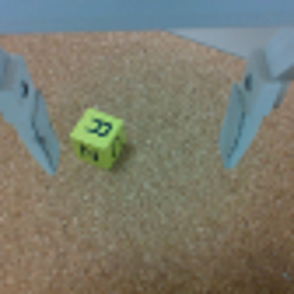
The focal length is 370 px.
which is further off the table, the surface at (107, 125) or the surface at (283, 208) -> the surface at (107, 125)
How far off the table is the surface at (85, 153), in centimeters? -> about 1.6 centimeters
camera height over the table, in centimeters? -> about 28.9 centimeters
